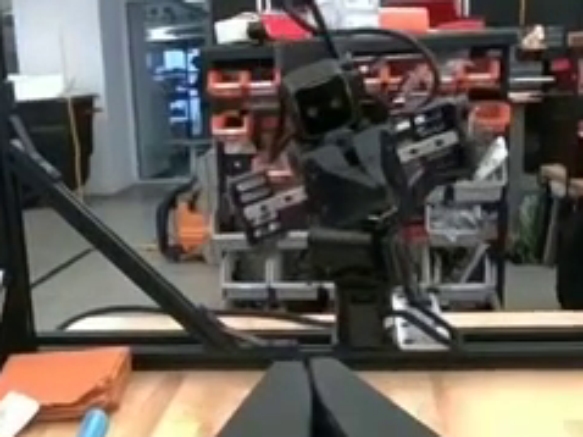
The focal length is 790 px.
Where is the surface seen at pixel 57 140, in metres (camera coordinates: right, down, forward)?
(-1.503, -0.497, 4.967)

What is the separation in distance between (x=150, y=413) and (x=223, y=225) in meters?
1.923

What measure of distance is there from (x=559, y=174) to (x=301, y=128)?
2183 mm

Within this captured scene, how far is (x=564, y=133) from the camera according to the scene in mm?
2695

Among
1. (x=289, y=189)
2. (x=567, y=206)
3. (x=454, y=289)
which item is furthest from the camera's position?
(x=567, y=206)

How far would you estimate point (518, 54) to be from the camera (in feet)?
8.247

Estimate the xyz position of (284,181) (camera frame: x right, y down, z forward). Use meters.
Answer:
(-0.007, -0.028, 0.628)

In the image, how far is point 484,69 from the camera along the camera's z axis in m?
2.376

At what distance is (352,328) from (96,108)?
470.5cm

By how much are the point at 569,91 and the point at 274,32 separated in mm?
1024

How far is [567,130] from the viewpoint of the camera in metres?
2.689

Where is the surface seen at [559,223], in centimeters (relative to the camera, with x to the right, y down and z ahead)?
(89.9, 2.0, 275.4)

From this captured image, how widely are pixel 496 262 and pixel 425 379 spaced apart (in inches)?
70.60

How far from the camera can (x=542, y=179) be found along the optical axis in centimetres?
273.3

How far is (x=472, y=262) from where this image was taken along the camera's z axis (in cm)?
242.5

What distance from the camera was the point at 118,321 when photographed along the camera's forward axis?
0.880m

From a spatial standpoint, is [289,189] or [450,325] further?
[450,325]

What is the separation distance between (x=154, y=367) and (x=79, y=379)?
107 millimetres

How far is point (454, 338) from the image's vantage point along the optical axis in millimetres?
778

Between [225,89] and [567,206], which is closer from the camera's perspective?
[225,89]

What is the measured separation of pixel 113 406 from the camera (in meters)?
0.676

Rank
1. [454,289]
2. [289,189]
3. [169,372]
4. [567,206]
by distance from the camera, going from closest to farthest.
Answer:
[289,189] → [169,372] → [454,289] → [567,206]
